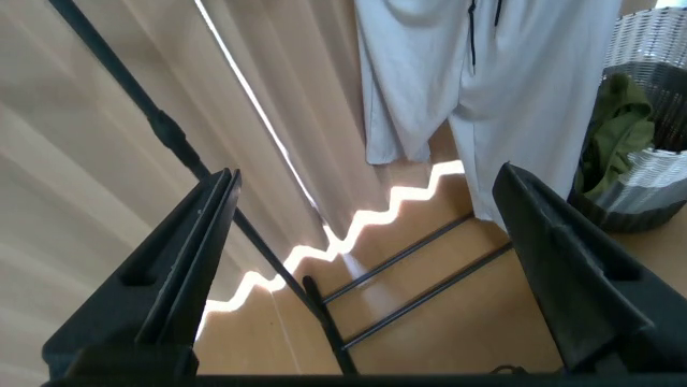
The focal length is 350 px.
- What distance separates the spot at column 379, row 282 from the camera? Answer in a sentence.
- I'd estimate 43.0 inches.
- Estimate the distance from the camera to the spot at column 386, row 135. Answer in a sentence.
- The camera is 37.1 inches from the spot at column 386, row 135.
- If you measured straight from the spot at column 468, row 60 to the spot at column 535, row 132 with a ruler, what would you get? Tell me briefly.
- Estimated: 6.7 inches.
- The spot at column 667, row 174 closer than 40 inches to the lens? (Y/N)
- Y.
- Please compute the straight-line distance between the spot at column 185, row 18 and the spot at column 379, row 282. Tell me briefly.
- Around 33.7 inches, point to point.
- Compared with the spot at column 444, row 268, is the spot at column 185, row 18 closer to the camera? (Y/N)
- Y.
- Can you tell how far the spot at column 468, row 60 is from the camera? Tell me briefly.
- Roughly 23.9 inches from the viewpoint.
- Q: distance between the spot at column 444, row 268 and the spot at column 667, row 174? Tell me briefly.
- Roughly 22.3 inches.
